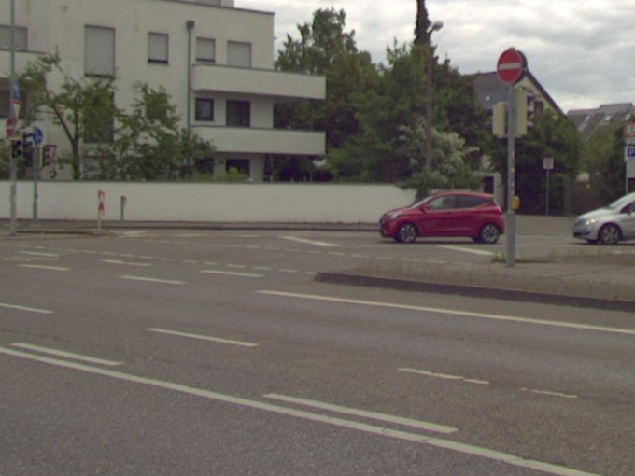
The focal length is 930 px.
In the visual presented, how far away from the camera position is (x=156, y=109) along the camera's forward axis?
39.5 m

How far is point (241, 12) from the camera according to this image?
46.4 m

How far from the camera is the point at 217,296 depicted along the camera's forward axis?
13298 mm

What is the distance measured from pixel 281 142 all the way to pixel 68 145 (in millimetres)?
10604

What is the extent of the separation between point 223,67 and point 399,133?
481 inches

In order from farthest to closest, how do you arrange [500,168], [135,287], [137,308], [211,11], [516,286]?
[500,168] > [211,11] > [135,287] > [516,286] > [137,308]

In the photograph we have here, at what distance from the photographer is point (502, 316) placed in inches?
431

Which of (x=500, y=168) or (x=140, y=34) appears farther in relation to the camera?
(x=500, y=168)

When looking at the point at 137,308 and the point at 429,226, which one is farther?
the point at 429,226

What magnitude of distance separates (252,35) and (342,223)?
14109 mm

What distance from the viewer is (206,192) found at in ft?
123

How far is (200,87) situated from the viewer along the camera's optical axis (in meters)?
44.4

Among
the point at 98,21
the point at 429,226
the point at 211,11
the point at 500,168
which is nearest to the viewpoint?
the point at 429,226

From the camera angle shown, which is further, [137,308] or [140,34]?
[140,34]

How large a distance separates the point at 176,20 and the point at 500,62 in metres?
30.5

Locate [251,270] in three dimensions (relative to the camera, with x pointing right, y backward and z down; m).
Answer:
(-1.23, -17.89, 0.58)

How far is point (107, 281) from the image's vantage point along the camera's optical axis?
15.5 meters

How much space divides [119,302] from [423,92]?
29.9 meters

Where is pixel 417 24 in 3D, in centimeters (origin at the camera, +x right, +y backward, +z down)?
(698, -6342, -1434)

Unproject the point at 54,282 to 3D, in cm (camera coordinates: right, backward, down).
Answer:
(-417, -1526, 67)

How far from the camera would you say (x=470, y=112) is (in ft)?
139

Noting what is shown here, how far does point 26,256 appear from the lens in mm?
21111

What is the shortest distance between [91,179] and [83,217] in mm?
2145
